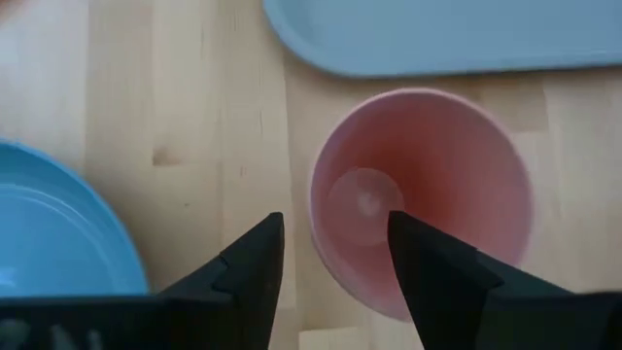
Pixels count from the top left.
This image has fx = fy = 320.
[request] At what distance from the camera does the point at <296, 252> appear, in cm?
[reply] Roughly 21.3 cm
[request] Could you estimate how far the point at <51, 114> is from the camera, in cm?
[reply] Roughly 21.9 cm
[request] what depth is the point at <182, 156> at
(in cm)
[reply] Roughly 21.8 cm
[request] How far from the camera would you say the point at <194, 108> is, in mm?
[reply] Roughly 222 mm
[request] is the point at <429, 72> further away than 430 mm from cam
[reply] No
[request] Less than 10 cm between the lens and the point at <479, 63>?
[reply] No
